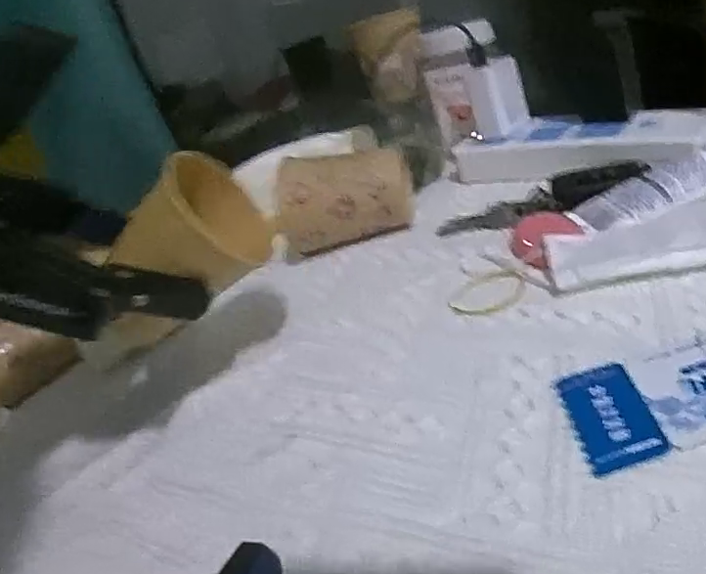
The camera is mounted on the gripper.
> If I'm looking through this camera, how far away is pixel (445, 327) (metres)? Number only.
0.285
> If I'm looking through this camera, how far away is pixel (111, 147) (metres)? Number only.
0.550
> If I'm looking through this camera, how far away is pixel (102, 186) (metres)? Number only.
0.563
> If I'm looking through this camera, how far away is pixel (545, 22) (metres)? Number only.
1.015
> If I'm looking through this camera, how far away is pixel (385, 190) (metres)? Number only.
0.396
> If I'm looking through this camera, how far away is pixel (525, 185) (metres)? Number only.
0.412
